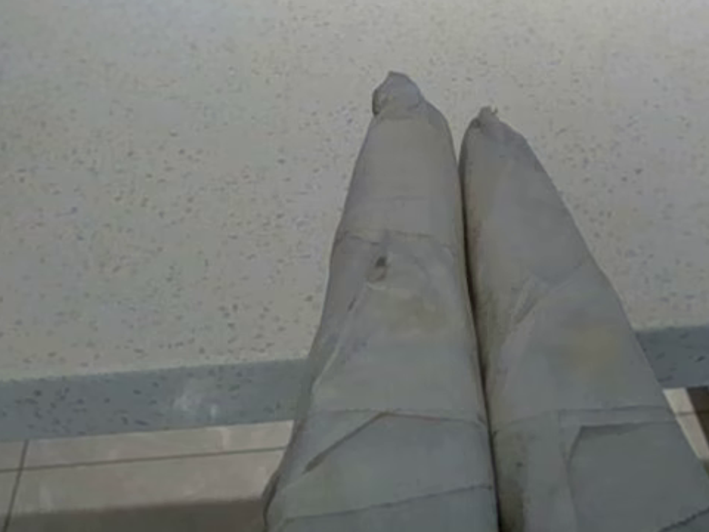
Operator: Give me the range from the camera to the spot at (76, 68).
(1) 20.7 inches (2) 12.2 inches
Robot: 1
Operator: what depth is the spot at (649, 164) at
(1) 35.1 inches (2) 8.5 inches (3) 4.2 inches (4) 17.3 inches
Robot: 4
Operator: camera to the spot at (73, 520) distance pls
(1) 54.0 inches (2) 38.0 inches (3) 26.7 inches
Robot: 1
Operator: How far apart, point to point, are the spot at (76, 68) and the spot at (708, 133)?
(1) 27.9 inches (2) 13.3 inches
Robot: 2
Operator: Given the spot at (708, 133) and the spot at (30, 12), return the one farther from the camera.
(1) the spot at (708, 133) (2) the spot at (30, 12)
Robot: 2
